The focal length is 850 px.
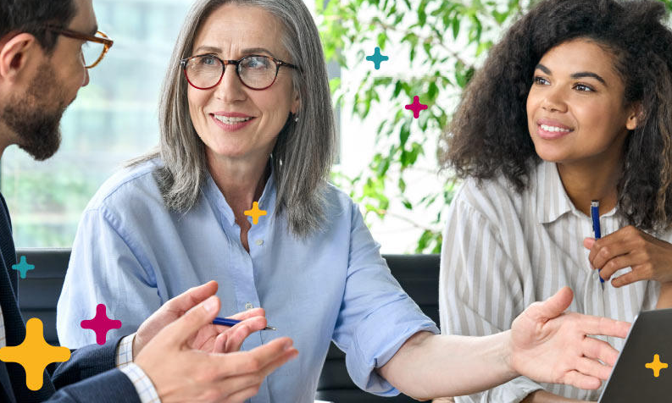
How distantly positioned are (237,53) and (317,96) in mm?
211

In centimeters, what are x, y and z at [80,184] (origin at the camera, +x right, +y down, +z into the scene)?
(-106, -7, 352)

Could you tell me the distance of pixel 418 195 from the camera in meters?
3.79

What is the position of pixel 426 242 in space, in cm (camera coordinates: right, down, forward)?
(34, 16, 324)

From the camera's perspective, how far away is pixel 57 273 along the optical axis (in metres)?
2.00

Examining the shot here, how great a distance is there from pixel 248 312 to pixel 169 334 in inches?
10.4

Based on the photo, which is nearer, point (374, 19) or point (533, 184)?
point (533, 184)

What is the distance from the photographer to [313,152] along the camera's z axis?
1789mm

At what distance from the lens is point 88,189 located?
11.6ft

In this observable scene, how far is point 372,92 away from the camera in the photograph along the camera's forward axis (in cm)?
302

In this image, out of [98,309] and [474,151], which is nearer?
[98,309]

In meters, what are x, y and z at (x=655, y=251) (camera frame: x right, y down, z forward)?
(0.69, 0.11, 1.84)

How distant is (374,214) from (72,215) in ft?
4.12

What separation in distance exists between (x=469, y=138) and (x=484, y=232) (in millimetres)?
325

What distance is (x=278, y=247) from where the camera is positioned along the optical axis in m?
1.70

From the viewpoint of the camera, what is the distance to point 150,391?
3.21 ft

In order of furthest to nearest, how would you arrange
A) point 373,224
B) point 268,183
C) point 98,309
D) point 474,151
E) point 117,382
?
1. point 373,224
2. point 474,151
3. point 268,183
4. point 98,309
5. point 117,382

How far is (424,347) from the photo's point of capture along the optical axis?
1589 mm

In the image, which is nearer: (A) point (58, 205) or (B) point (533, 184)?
(B) point (533, 184)

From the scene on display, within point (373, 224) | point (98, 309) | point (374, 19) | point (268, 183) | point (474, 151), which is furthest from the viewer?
point (373, 224)

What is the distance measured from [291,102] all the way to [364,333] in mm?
490

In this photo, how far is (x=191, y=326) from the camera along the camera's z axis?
3.24ft

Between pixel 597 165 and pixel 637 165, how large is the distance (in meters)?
0.09
